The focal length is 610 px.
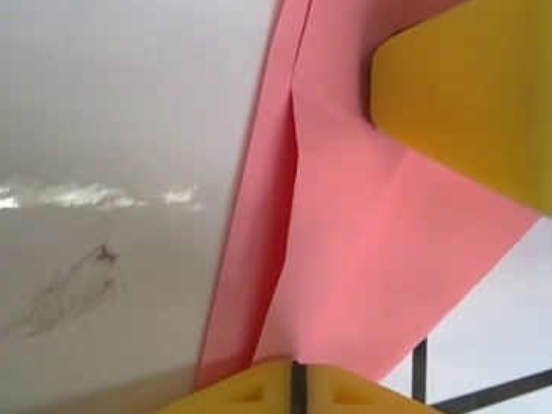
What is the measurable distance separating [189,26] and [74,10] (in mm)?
16

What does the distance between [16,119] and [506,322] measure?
4.19 inches

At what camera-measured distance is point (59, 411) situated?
0.079 meters

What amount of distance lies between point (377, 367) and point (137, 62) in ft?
0.219

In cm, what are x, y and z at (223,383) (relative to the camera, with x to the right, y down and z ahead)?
(-0.7, 2.4, 8.4)

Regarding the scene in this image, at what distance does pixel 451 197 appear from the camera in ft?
0.388

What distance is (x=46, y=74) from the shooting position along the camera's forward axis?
0.075 m

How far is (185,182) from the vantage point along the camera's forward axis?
8.7 cm

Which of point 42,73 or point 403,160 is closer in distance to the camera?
point 42,73

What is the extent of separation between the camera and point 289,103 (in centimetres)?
9.6

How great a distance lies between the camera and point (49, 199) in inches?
3.02

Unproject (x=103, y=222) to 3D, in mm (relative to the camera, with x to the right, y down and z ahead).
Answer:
(-23, 2, 81)

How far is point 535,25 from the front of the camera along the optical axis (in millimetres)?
76

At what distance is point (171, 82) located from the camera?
8.5 cm

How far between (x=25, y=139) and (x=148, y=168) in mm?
16

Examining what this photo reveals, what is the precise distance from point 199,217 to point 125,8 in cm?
3.1

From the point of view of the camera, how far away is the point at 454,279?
120 millimetres

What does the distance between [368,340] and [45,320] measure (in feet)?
0.183

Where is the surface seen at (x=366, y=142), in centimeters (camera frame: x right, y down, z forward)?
(1.6, -1.1, 10.5)

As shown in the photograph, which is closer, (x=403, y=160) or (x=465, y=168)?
(x=465, y=168)
